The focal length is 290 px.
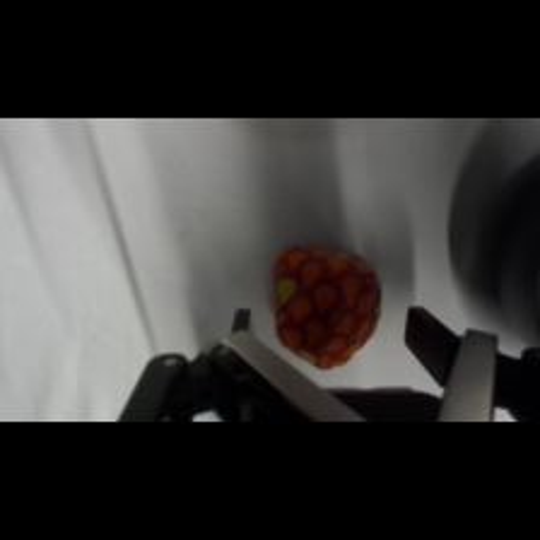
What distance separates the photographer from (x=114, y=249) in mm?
191

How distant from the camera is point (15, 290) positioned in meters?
0.198

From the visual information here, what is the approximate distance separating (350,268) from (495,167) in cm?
11.9

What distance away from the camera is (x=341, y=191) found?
0.603 feet

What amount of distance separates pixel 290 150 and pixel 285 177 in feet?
0.051

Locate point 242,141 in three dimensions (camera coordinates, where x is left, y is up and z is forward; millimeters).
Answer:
(17, 80, 176)

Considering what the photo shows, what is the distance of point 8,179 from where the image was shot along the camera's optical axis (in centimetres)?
18.0

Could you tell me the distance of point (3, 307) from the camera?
0.658 feet

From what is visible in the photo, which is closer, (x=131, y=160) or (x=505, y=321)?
(x=131, y=160)

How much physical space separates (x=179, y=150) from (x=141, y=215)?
0.156ft

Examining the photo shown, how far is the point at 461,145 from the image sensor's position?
0.582 ft

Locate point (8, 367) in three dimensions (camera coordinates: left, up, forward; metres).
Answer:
(0.191, -0.069, 0.212)

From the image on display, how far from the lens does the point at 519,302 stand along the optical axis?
7.92 inches

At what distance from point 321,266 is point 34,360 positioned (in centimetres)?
21.6

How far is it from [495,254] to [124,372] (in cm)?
27.2

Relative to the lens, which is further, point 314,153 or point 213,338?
point 213,338

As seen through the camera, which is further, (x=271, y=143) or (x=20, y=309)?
(x=20, y=309)

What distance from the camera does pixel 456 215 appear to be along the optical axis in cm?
18.8

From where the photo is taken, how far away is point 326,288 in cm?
15.0

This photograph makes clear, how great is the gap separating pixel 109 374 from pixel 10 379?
7.3 cm

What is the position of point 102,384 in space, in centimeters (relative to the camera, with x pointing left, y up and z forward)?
(12.5, -8.3, 21.6)
